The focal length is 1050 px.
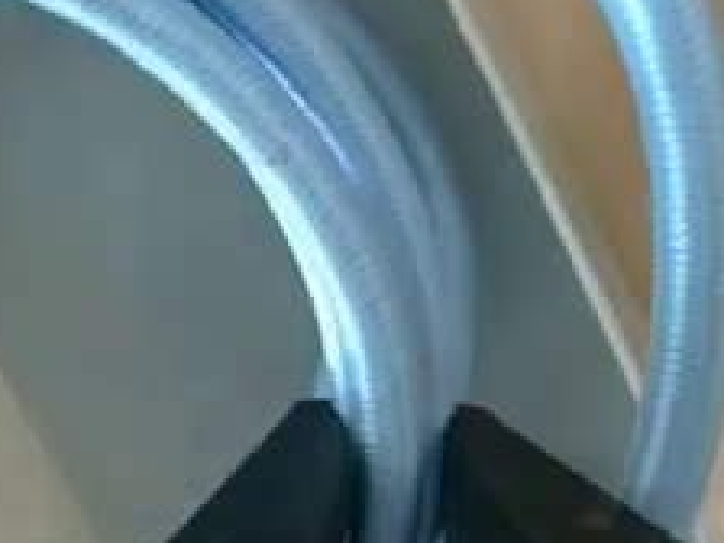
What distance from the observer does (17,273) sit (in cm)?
18.0

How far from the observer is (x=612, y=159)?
6.86 inches

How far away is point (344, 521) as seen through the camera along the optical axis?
0.092 meters

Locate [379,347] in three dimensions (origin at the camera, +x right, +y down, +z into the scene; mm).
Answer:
(1, 7, 100)

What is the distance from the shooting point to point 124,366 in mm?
182

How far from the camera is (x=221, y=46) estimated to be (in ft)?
0.321

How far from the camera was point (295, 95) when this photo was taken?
0.100 meters

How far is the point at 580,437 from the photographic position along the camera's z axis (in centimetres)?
16.6

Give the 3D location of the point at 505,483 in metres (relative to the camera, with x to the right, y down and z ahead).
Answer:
(0.012, 0.017, 0.086)

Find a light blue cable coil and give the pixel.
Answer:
(660,130)

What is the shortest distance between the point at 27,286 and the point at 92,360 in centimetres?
1.7

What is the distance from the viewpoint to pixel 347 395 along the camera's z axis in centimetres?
10.1
